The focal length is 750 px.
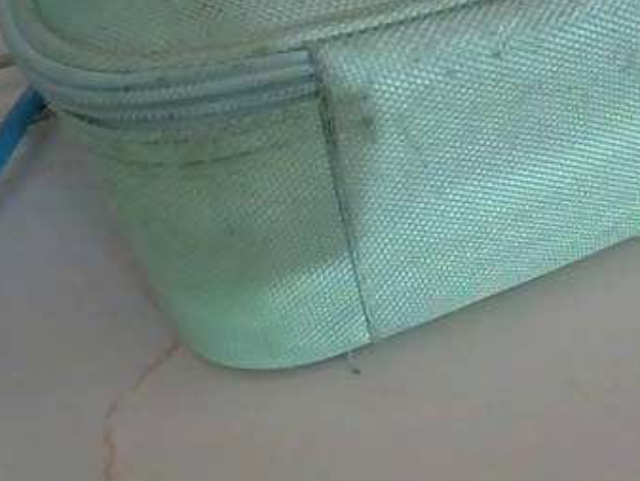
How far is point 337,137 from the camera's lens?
0.15 metres

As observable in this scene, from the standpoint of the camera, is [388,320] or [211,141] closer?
[211,141]

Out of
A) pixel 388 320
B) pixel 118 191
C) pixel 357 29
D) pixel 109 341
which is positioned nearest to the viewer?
pixel 357 29

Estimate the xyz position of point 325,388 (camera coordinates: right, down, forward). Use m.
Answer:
(0.002, 0.038, 0.192)

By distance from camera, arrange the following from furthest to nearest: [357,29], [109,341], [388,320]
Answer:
1. [109,341]
2. [388,320]
3. [357,29]

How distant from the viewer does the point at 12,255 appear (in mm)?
254

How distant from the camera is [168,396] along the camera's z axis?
0.20m

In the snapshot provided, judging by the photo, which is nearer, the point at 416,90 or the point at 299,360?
the point at 416,90

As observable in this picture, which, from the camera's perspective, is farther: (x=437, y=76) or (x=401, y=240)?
(x=401, y=240)

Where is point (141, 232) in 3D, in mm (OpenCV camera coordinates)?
(-39, -1, 174)

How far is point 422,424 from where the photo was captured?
7.05 inches

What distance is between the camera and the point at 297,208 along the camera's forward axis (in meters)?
0.16

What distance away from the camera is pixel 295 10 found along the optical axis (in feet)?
0.49

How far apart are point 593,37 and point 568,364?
3.14 inches

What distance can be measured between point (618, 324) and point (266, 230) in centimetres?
9.6

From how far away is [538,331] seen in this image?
0.19m

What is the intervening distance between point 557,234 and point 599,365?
36 millimetres

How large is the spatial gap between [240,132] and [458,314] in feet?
0.28

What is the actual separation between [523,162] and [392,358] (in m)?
0.06

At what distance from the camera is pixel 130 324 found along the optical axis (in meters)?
0.22

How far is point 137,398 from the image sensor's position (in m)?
0.20

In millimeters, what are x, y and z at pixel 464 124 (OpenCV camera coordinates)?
(31, -25, 160)

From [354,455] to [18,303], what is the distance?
12.0 centimetres
